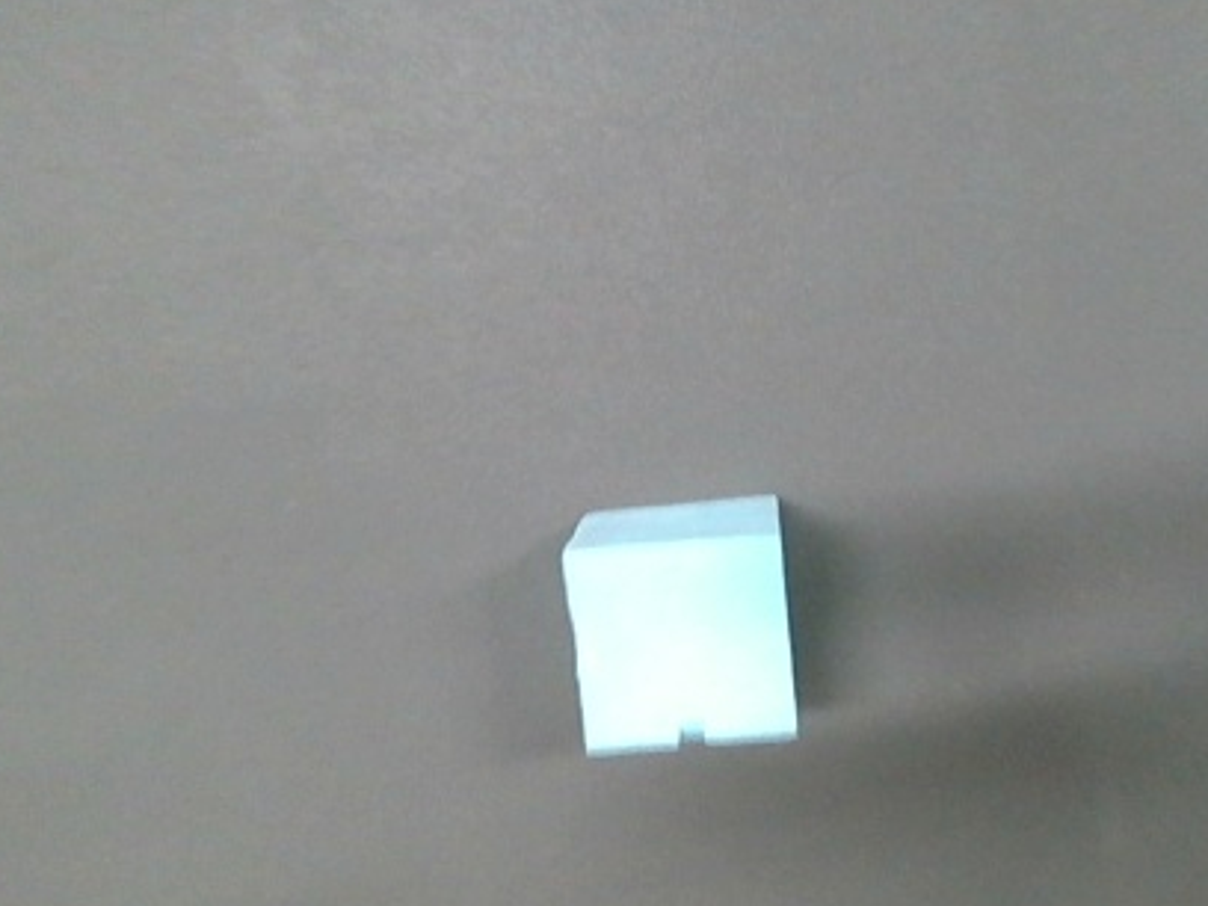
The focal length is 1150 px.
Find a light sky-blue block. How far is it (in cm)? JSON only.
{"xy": [673, 587], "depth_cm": 31.2}
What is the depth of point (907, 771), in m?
0.382
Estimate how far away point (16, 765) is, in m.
0.387
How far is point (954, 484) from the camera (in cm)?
35.9
